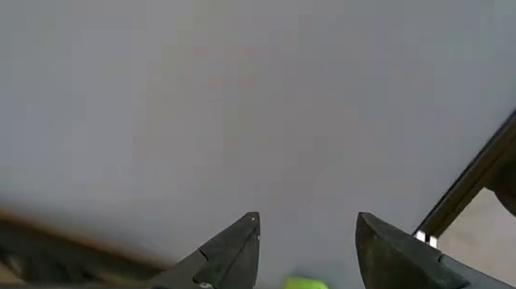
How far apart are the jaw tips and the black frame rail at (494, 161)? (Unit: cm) 17.4
